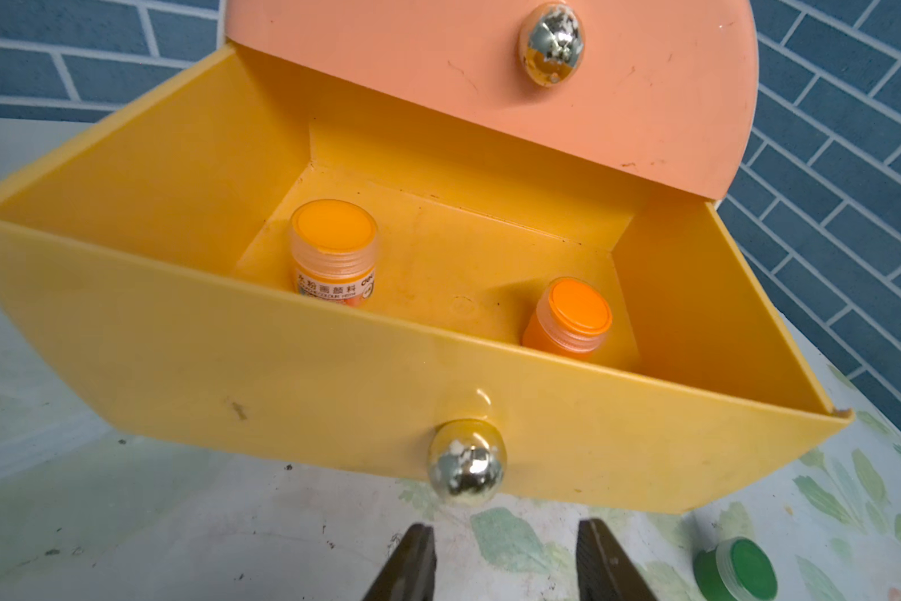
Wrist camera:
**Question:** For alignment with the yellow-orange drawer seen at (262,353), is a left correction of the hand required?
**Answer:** yes

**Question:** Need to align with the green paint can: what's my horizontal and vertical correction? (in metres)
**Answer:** right by 0.138, down by 0.148

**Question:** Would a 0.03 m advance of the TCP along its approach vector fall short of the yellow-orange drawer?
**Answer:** no

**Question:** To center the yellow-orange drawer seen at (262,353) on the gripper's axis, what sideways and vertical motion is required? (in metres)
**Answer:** left by 0.057, up by 0.039

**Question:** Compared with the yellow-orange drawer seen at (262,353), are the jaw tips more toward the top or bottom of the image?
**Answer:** bottom

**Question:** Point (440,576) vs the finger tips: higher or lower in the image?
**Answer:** lower

